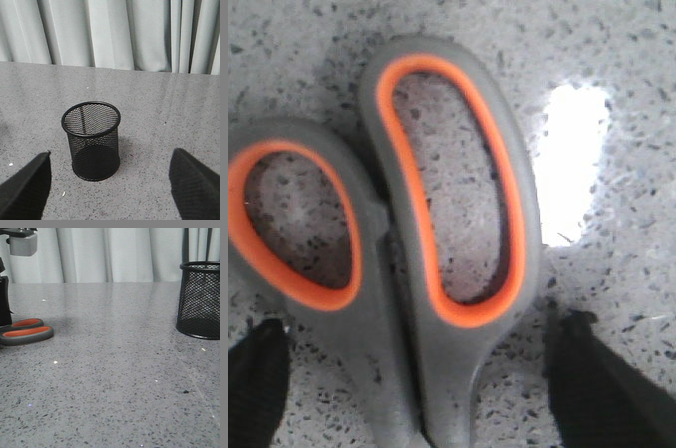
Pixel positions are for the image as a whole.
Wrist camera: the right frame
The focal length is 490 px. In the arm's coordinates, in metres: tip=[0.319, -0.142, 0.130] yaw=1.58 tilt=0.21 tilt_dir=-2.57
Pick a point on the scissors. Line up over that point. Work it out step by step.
Scissors: at (446, 361)
Spot straight below the gripper: (421, 356)
Offset right in the picture ≈ 0.006 m
Offset up in the picture ≈ -0.001 m
Picture right, in the arm's axes = (cos(yaw), sin(yaw)) = (cos(1.58), sin(1.58)) = (-0.009, 1.000)
Picture up, in the arm's axes = (-sin(yaw), cos(yaw)) = (-1.000, -0.009)
Move = offset right × picture right + offset up × picture up = 0.006 × (-0.009, 1.000) + (-0.001) × (-1.000, -0.009) = (0.001, 0.006) m
Goal = tip + move = (0.319, -0.142) + (0.001, 0.006) = (0.320, -0.136) m
Length of the move = √(0.001² + 0.006²) = 0.006 m
Lined up to begin with (within 0.02 m)? 0.006 < 0.02, so yes
